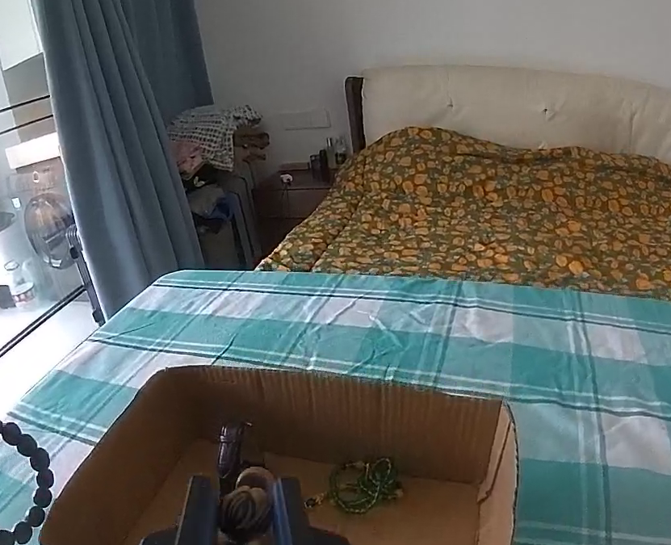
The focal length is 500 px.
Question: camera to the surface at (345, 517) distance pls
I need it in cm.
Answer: I'd say 35.3 cm.

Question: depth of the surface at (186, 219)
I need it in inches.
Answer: Estimated at 82.2 in.

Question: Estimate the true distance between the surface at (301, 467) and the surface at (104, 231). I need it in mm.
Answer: Approximately 1657 mm.

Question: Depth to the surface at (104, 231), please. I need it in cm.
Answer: The surface at (104, 231) sits about 178.0 cm away.

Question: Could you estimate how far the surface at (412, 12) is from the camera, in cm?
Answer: 214.5 cm from the camera.

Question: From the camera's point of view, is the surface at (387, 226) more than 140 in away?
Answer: no

